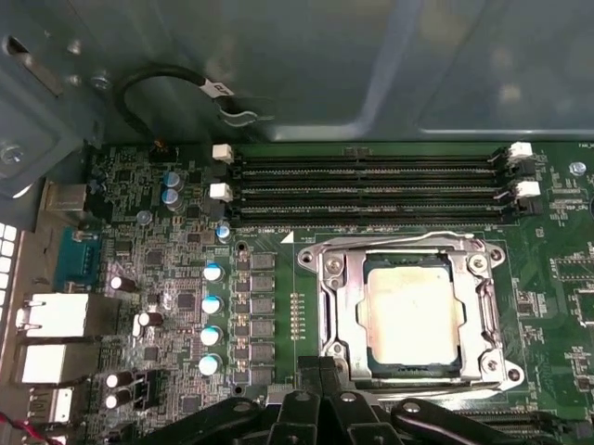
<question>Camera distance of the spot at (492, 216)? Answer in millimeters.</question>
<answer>about 185 mm</answer>
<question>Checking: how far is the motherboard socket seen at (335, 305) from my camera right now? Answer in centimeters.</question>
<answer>about 17.1 cm</answer>
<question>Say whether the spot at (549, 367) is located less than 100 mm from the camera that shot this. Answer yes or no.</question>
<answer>no</answer>
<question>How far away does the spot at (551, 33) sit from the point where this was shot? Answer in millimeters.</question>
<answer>about 128 mm</answer>
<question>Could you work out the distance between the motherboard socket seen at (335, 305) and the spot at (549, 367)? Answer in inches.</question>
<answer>about 4.1 in</answer>
